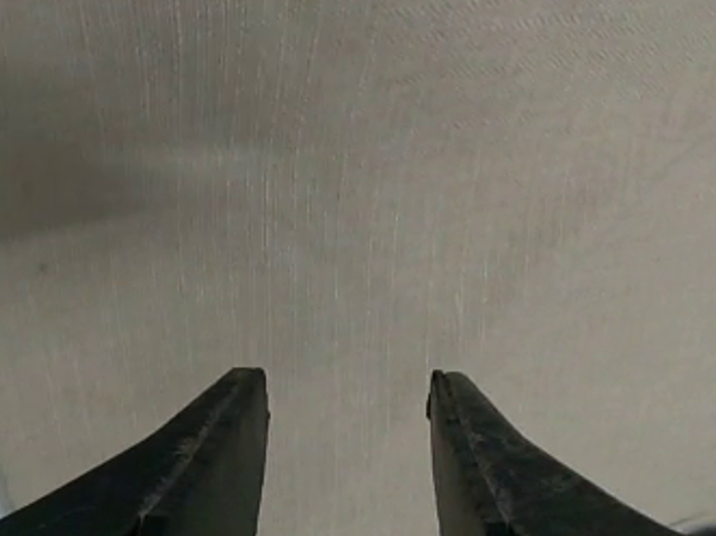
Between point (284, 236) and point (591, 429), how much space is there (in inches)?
5.34

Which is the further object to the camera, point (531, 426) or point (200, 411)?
point (531, 426)

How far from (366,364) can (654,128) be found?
9.6cm

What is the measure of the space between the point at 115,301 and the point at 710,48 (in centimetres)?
15.4

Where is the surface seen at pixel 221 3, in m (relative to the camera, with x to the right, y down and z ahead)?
(-0.026, -0.050, 0.161)

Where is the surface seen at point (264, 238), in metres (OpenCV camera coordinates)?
(-0.021, -0.006, 0.192)

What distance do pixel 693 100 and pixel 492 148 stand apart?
57mm

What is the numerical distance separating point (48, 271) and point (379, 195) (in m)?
0.074

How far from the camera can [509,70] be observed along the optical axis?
19.0cm

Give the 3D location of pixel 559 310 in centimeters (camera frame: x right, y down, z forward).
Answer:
(5.7, 1.2, 23.8)

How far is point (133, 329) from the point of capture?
0.635 ft

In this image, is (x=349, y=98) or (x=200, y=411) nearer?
(x=200, y=411)

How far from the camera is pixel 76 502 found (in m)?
0.088

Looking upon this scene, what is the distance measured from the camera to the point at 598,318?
9.66 inches

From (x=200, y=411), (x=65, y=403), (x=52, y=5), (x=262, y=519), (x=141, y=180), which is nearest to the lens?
(x=200, y=411)

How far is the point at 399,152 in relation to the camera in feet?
0.630

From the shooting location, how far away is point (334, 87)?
17.8 centimetres

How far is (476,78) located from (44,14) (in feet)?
0.294

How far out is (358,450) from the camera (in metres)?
0.241

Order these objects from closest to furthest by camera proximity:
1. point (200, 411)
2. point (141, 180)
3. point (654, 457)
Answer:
point (200, 411) < point (141, 180) < point (654, 457)

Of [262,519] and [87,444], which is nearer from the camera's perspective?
[87,444]

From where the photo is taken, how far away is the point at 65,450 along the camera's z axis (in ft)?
0.674

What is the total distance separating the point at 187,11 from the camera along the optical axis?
0.159 m
